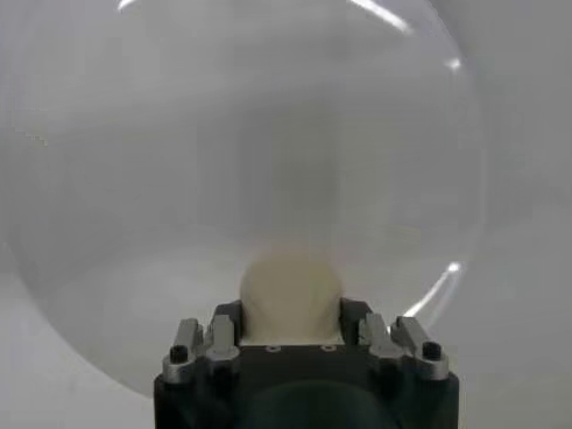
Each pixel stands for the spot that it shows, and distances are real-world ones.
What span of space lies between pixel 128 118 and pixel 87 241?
84 mm

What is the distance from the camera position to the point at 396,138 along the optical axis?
0.890ft

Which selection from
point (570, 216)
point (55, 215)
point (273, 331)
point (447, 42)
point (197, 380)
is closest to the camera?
point (197, 380)

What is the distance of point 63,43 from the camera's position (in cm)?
22.7

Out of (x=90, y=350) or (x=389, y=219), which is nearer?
(x=90, y=350)

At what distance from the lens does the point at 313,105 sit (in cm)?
26.4

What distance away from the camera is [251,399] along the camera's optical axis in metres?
0.130

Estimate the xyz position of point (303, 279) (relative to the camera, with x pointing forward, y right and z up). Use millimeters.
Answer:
(221, 10, -37)

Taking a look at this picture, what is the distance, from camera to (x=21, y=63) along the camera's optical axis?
221mm

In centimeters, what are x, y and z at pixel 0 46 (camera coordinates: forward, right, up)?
(23.9, -18.3, 10.7)

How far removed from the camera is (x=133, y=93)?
24.5cm

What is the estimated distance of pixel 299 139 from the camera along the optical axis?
265mm

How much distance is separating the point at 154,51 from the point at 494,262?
28.6 cm

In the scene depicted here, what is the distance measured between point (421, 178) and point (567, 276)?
152 millimetres

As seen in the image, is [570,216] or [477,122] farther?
[570,216]

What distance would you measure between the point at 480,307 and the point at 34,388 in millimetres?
327

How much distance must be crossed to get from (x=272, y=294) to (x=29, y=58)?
19.9cm

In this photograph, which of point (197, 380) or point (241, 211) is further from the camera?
point (241, 211)

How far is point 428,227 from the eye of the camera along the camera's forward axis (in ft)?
0.915

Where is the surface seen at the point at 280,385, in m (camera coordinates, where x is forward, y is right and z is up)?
(0.136, -0.002, -0.061)

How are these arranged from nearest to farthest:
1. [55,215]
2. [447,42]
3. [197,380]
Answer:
[197,380] < [55,215] < [447,42]

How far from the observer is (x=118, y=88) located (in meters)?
0.243

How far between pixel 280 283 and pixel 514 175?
0.204 meters
